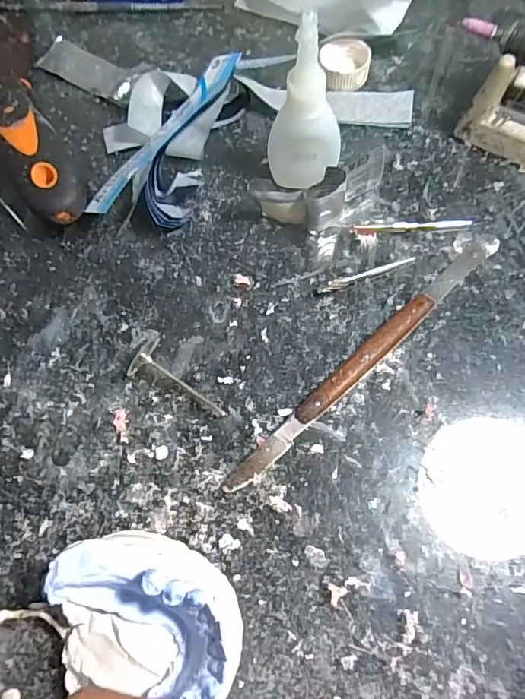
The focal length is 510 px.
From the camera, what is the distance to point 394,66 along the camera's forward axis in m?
0.304

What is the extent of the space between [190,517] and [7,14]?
0.337m

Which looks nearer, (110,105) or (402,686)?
(402,686)

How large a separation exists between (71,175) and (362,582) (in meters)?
0.229

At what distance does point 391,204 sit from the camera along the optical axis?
26.7 cm

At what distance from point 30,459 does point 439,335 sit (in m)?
0.194

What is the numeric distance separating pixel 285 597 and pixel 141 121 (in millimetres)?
249

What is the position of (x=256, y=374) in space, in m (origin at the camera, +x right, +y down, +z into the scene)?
(-0.003, 0.012, 0.236)

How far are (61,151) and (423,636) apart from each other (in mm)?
273

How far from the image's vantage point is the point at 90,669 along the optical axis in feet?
0.595

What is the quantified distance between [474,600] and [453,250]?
0.519 ft

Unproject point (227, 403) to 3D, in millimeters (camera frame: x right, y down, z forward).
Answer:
(-16, 25, 231)

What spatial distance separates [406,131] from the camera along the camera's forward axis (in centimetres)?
28.6

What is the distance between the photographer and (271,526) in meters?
0.210

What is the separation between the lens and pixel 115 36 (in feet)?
1.065

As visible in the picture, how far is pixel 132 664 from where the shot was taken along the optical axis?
17.9cm

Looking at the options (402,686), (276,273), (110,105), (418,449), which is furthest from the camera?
(110,105)

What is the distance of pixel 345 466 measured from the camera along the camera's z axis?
0.219 m

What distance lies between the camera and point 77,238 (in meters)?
0.269

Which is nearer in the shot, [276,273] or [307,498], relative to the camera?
[307,498]

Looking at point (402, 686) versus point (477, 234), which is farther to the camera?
point (477, 234)

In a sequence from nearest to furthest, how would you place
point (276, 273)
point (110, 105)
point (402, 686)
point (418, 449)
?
point (402, 686) → point (418, 449) → point (276, 273) → point (110, 105)

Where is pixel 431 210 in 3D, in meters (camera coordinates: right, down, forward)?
(0.088, -0.073, 0.266)
